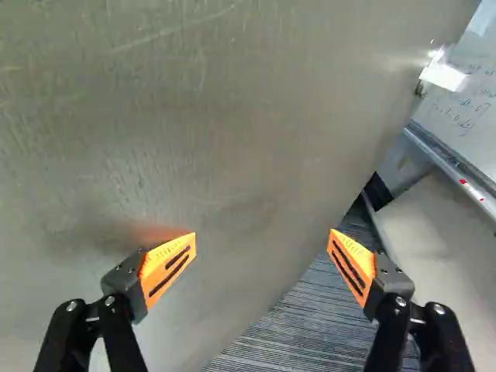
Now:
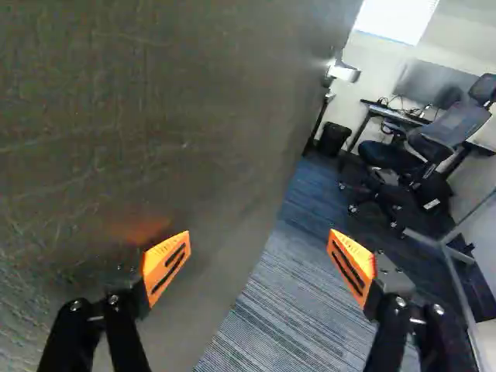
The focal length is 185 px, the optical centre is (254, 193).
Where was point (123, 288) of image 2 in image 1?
on the gripper
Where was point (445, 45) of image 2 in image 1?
out of view
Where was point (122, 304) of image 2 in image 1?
on the gripper
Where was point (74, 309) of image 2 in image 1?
on the gripper
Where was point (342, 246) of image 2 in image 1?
on the gripper
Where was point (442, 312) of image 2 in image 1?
on the gripper
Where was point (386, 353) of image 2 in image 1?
on the gripper
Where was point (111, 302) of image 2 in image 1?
on the gripper
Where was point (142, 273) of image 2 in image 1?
on the gripper
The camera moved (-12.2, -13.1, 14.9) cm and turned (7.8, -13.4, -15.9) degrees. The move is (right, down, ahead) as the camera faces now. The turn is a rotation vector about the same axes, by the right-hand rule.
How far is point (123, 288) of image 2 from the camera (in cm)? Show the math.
In image 1: it moves with the camera, so can't triangulate
Depth ≈ 10.5 cm
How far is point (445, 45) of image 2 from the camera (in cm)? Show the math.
In image 1: out of view, so can't triangulate
Depth ≈ 176.9 cm
